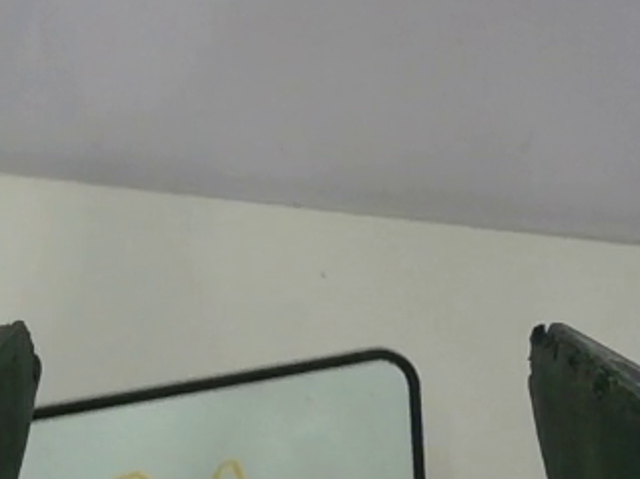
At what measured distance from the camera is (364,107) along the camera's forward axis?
0.716 meters

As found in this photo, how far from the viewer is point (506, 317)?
71.0 centimetres

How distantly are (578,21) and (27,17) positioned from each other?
1.377ft

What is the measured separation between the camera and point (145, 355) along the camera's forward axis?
62.1cm

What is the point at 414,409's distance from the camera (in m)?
0.403

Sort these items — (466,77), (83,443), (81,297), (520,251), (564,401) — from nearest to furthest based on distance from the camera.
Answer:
(564,401) < (83,443) < (81,297) < (466,77) < (520,251)

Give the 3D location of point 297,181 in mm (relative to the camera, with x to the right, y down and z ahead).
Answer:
(-20, -51, 765)

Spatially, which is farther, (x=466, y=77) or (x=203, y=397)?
(x=466, y=77)

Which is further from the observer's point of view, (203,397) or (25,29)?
(25,29)

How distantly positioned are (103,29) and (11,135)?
0.446 ft

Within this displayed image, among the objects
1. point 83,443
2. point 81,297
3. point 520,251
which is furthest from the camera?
point 520,251

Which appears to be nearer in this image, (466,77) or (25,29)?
(25,29)

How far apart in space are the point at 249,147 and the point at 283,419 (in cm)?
39.2

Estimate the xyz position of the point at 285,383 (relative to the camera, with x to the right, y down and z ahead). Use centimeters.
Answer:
(-1.5, 6.3, 38.1)

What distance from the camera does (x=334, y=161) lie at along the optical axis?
75.1 centimetres

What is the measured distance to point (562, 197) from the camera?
788mm

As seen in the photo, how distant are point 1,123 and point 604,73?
1.626 feet

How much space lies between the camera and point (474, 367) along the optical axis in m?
0.664

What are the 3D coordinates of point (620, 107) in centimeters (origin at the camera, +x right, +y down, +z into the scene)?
(24.8, -11.0, 72.5)

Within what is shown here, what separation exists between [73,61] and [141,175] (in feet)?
0.398

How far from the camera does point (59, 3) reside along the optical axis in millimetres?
643

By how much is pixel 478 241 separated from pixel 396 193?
0.084m

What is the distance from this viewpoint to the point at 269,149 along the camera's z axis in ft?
2.434
